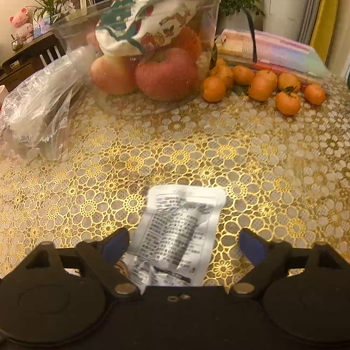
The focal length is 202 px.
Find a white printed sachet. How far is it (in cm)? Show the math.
Location: (179, 232)
Opposite edges: (135, 229), (212, 248)
Size in pixels = sqrt((212 - 135)**2 + (248 - 229)**2) = 79 px
Real size ~ 6.2 cm
Distance = focal length * real size / size in pixels = 202 * 6.2 / 79 = 15.9 cm
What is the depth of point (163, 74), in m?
0.209
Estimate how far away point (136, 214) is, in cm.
17.9
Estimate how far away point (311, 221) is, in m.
0.161
